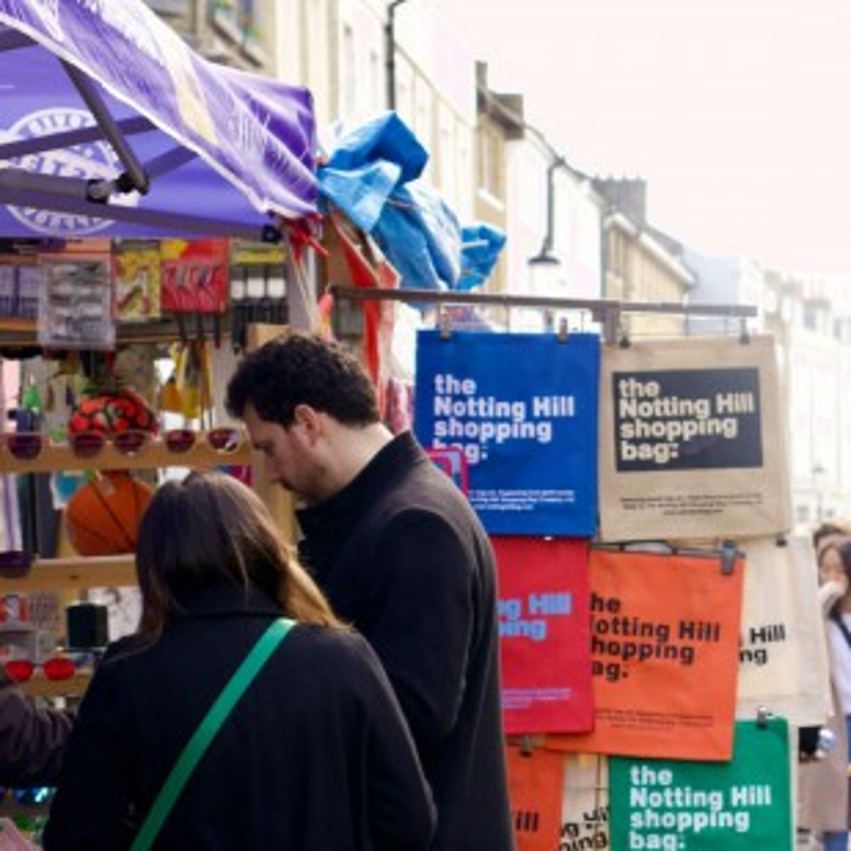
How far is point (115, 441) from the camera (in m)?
6.598
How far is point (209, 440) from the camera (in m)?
6.527
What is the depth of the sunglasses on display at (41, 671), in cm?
659.8
